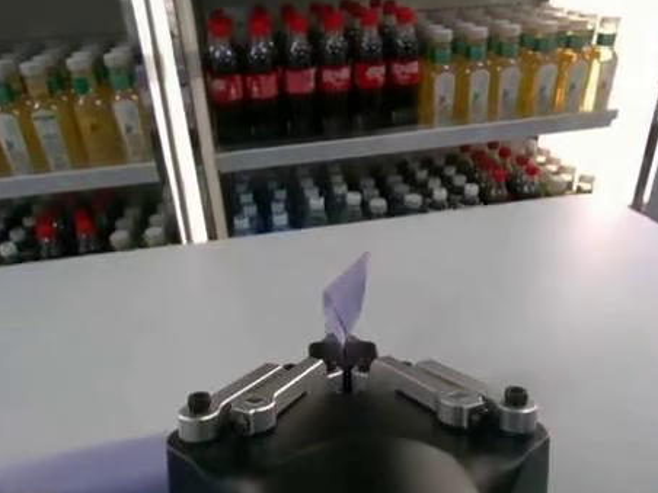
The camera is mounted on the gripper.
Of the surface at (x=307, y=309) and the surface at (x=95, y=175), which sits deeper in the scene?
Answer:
The surface at (x=95, y=175).
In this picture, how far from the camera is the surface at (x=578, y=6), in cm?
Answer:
Approximately 122.9cm.
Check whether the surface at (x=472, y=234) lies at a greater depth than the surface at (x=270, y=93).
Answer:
No.
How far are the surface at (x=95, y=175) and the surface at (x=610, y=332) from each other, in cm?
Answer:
Approximately 89.2cm.
